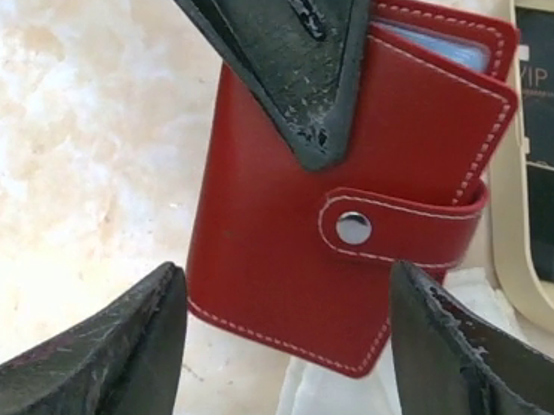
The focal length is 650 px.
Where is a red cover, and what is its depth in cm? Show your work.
Pixel: (288, 287)
Edges: (213, 129), (478, 215)
Apparent span = sqrt((478 - 213)**2 + (215 - 129)**2) = 279 px
Real span ~ 7.7 cm
Distance = focal length * real span / apparent span = 650 * 7.7 / 279 = 17.9 cm
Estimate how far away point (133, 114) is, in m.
0.32
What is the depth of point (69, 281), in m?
0.29
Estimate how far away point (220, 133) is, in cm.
18.4
